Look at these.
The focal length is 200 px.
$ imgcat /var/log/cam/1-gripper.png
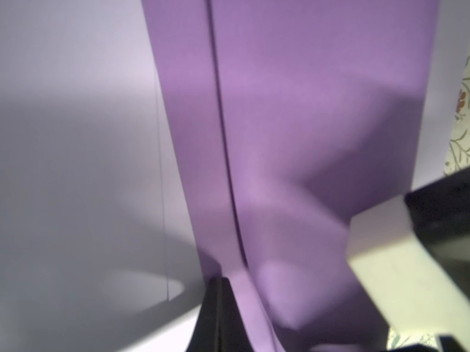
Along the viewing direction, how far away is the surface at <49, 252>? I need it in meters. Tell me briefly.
0.064 m or so.
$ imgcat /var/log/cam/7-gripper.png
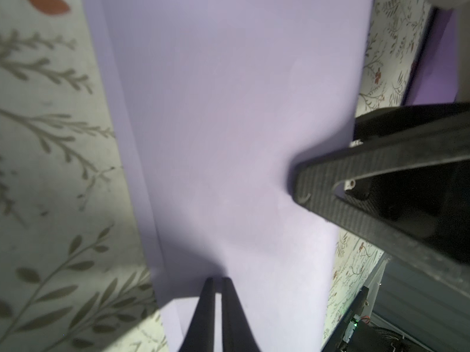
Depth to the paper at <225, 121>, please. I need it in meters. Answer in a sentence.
I'd say 0.067 m.
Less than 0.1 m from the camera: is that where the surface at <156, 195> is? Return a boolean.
true
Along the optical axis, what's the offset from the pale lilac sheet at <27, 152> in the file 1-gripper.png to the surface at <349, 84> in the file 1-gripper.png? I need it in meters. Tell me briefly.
About 0.021 m.
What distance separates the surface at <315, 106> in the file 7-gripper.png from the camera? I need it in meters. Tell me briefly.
Roughly 0.074 m.
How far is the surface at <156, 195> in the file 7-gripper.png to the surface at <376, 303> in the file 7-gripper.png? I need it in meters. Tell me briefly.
roughly 0.868 m
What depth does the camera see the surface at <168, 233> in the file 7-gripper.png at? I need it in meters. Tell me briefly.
Roughly 0.079 m from the viewpoint.
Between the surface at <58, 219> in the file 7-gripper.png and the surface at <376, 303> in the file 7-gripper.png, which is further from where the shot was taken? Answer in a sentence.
That would be the surface at <376, 303> in the file 7-gripper.png.
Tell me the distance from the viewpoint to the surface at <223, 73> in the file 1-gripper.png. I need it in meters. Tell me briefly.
Maybe 0.069 m.
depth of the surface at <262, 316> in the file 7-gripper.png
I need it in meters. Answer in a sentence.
It's about 0.117 m away.
